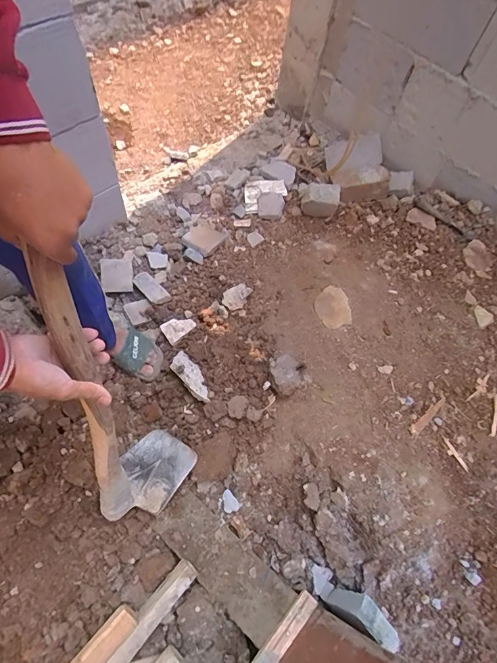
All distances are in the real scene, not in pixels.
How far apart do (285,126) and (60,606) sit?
1799 mm

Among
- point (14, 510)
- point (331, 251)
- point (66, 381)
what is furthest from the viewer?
point (331, 251)

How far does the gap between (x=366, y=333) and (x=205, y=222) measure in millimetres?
701

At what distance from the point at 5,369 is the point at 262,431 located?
2.159 ft

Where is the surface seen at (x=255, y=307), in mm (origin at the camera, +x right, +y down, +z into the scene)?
(22, -71, 1160)

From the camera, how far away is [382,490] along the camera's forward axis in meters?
0.818

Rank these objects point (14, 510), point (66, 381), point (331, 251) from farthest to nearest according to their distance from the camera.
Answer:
1. point (331, 251)
2. point (14, 510)
3. point (66, 381)

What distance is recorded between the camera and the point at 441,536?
2.524 feet

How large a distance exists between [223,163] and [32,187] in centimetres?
130.7

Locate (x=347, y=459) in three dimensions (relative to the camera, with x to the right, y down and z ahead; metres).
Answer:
(0.233, 0.300, 0.860)

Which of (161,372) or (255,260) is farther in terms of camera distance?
(255,260)

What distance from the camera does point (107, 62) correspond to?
5.892ft

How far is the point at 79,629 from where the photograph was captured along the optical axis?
0.758 m

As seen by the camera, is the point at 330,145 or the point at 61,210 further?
the point at 330,145

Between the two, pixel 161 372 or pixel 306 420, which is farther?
pixel 161 372

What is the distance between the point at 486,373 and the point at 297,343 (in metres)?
0.522

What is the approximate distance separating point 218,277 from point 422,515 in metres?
0.871

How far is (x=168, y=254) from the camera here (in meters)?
1.241

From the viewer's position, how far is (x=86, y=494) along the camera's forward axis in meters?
0.884

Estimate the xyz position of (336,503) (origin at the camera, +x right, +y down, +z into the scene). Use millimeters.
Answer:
(207, 405, 859)

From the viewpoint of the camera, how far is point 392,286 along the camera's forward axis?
1170 millimetres

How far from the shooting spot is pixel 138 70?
1.776m

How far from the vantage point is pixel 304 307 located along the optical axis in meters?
1.129
